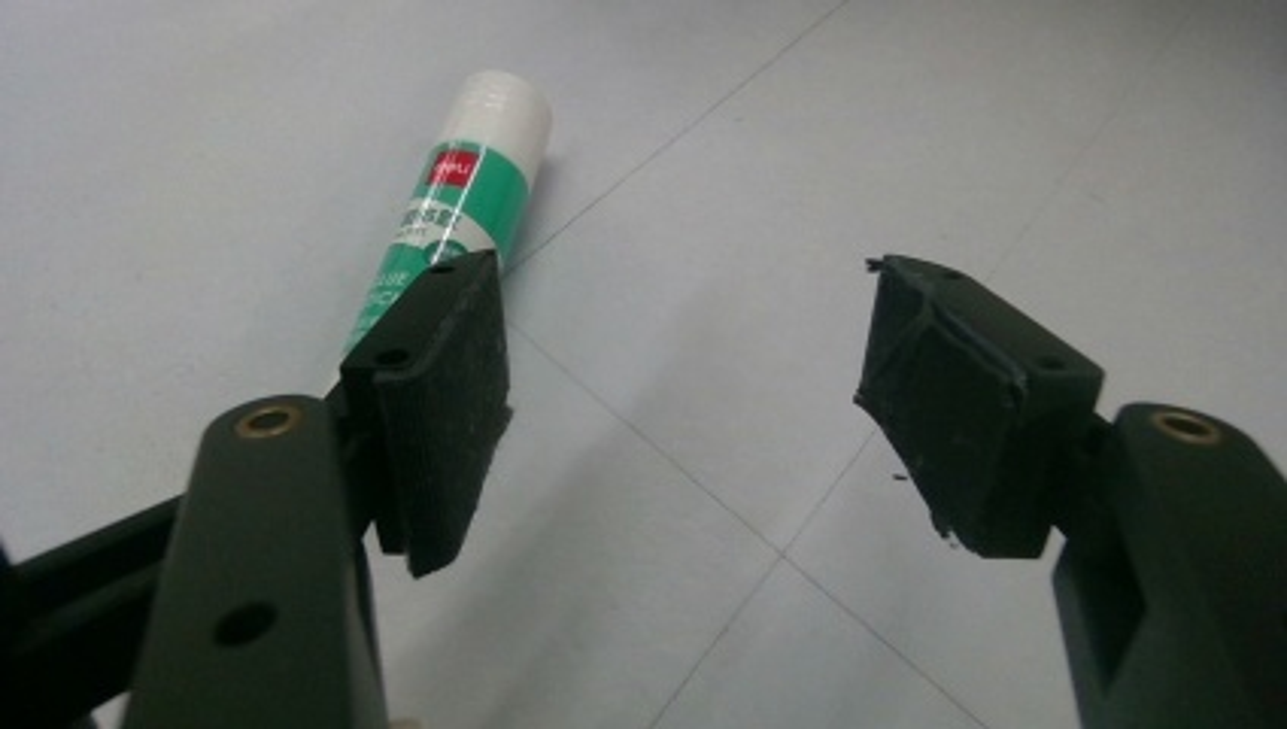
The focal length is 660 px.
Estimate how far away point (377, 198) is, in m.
0.174
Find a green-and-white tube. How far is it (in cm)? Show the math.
Location: (472, 192)
Endpoints: (411, 204), (508, 247)
Size in the image = sqrt((508 - 411)^2 + (247 - 204)^2) = 106 px
True size: about 2.3 cm
Distance from the camera = focal length * true size / size in the image = 660 * 2.3 / 106 = 14.3 cm
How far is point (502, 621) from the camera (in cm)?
12.8
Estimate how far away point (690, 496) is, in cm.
14.2
